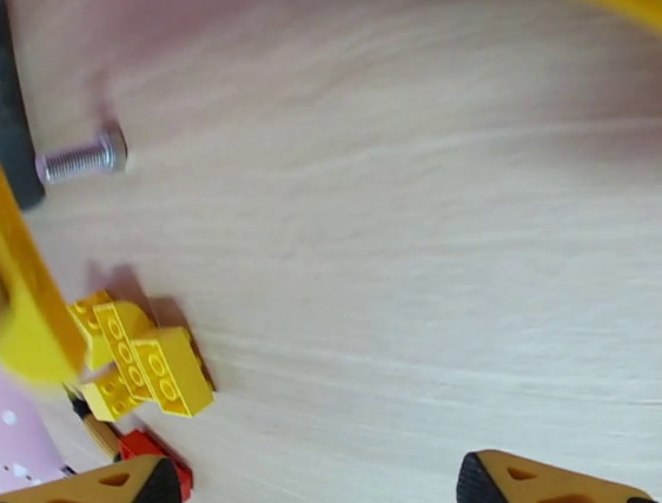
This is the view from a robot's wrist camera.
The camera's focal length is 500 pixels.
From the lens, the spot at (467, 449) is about 186 millimeters away.
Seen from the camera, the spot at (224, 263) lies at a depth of 231 millimeters.
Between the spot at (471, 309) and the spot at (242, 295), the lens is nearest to the spot at (471, 309).
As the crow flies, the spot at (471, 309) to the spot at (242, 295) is 111 millimeters.
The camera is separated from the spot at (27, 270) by 105 millimeters.
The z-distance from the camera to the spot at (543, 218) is 142 millimeters.
